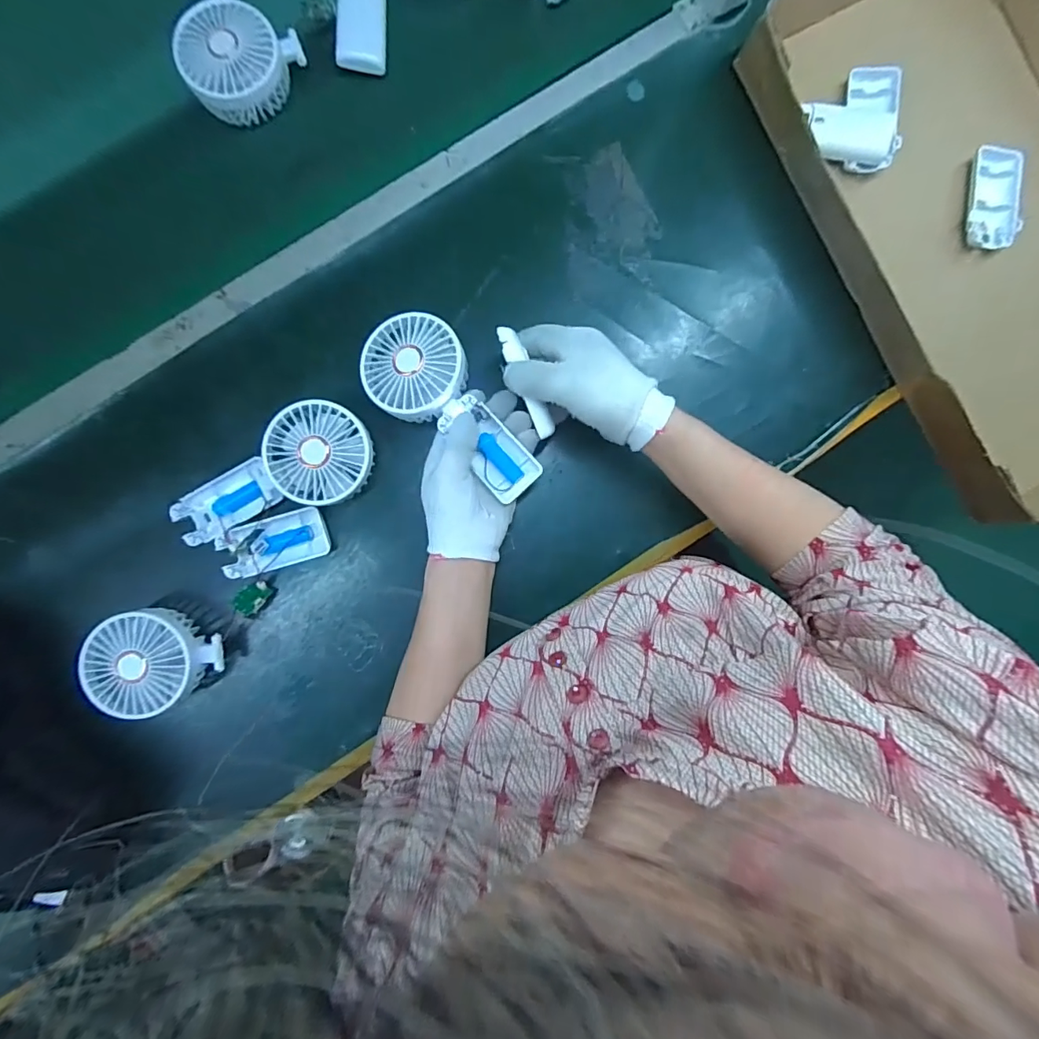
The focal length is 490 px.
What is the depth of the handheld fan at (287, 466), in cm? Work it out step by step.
Opposite edges: (172, 522), (364, 426)
Actual size ~ 18.7 cm
Size in pixels = sqrt((364 - 172)**2 + (522 - 426)**2) = 215 px
Depth = focal length * actual size / size in pixels = 490 * 18.7 / 215 = 42.6 cm
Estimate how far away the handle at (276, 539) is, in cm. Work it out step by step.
Opposite edges: (221, 570), (330, 536)
Actual size ~ 10.2 cm
Size in pixels = sqrt((330 - 221)**2 + (570 - 536)**2) = 114 px
Depth = focal length * actual size / size in pixels = 490 * 10.2 / 114 = 43.8 cm
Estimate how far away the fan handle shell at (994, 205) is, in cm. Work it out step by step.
Opposite edges: (1000, 146), (990, 251)
Actual size ~ 10.2 cm
Size in pixels = sqrt((1000 - 990)**2 + (251 - 146)**2) = 105 px
Depth = focal length * actual size / size in pixels = 490 * 10.2 / 105 = 47.6 cm
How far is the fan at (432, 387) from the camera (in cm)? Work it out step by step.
Opposite edges: (374, 329), (531, 486)
Actual size ~ 19.1 cm
Size in pixels = sqrt((531 - 374)**2 + (486 - 329)**2) = 222 px
Depth = focal length * actual size / size in pixels = 490 * 19.1 / 222 = 42.2 cm
